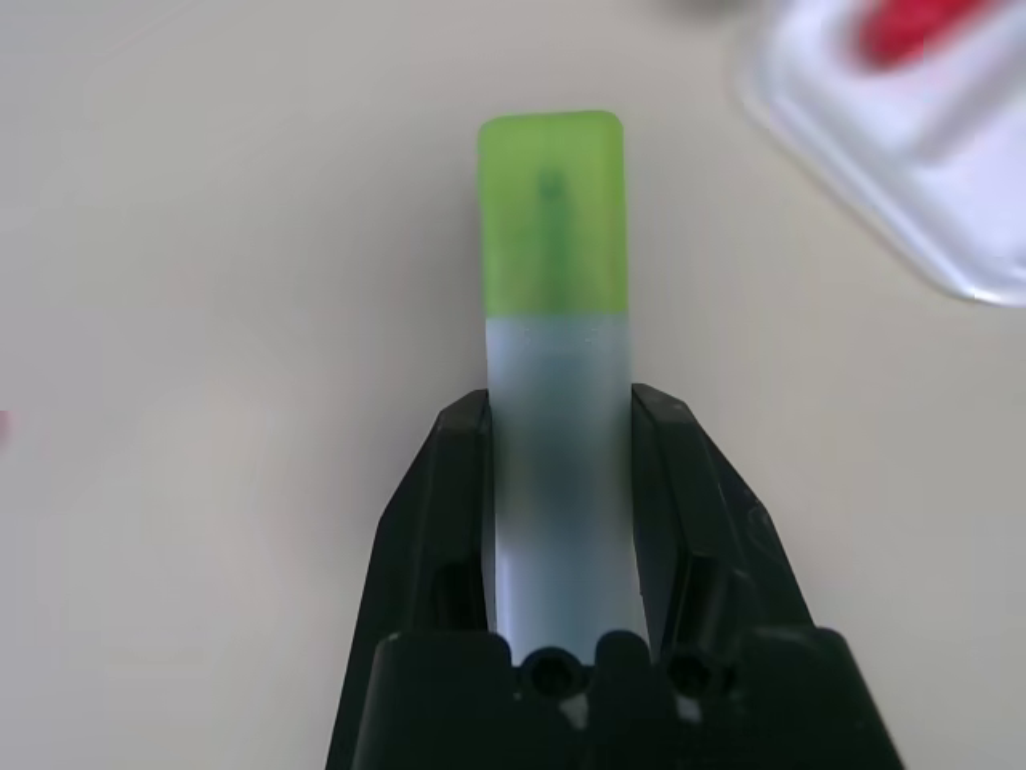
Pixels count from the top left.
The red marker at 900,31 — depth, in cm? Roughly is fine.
14 centimetres.
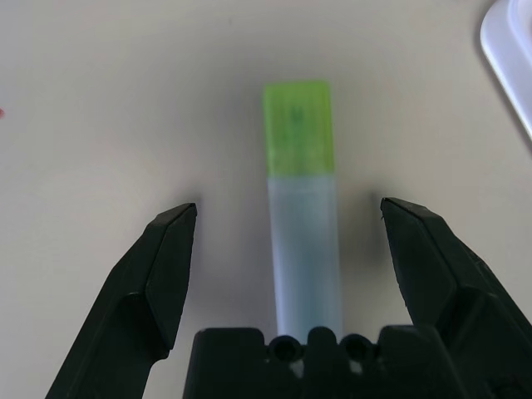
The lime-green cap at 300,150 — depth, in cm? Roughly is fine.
13 centimetres.
